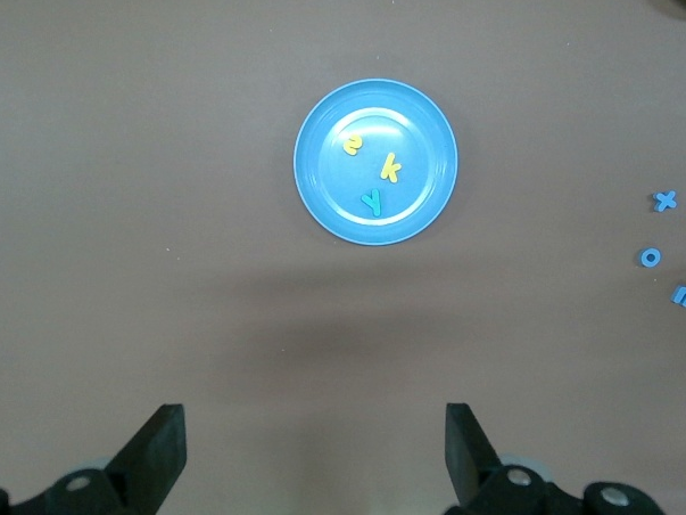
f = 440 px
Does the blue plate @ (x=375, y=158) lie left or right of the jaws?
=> right
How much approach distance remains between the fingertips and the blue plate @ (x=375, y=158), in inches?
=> 15.6 in
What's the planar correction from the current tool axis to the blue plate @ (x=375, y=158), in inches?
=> 1.9 in right / 5.4 in up
